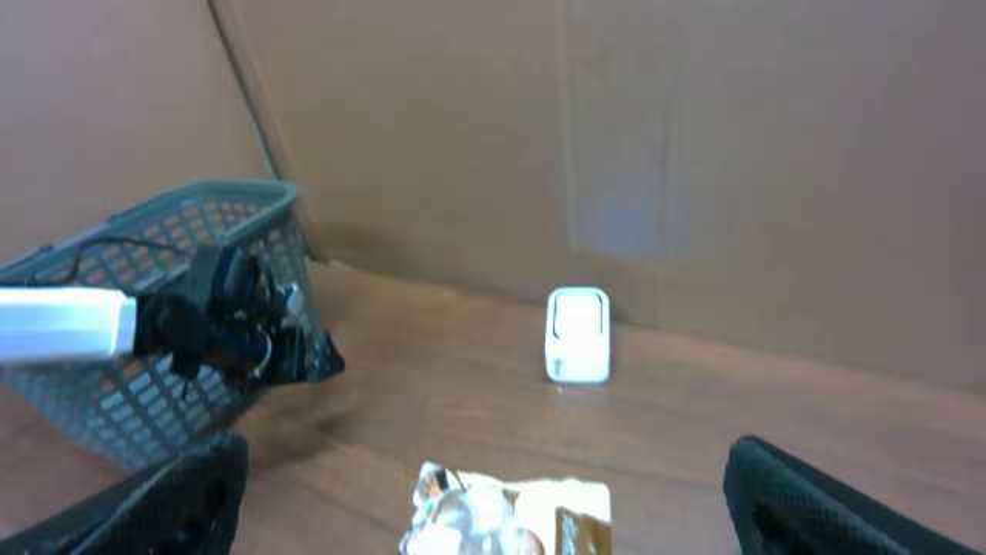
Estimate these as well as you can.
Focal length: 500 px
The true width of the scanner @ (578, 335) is 9 cm.
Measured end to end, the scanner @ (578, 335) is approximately 14 cm.
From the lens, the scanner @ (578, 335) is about 72 cm away.
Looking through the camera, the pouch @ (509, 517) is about 55 cm away.
